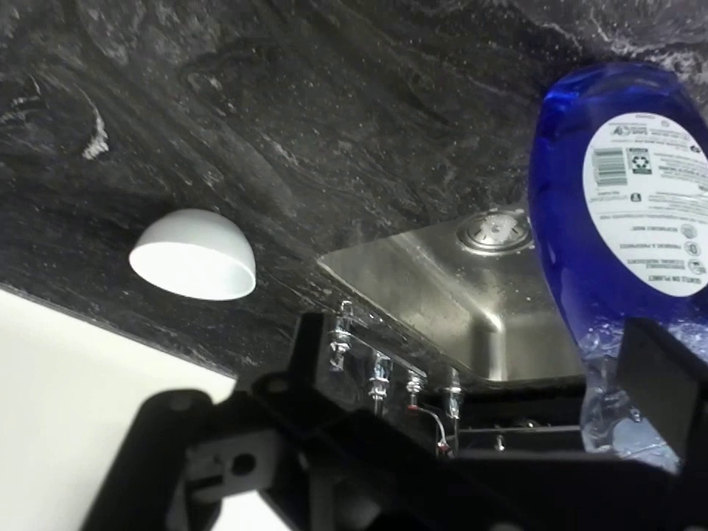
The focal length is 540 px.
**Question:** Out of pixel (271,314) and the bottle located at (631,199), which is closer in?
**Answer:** The bottle located at (631,199)

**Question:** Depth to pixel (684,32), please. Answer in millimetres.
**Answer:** 298 mm

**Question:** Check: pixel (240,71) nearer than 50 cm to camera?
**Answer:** Yep

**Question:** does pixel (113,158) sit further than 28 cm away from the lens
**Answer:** Yep

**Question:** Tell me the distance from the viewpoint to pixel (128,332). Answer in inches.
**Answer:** 22.7 in

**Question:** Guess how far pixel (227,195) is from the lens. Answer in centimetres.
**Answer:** 48.9 cm

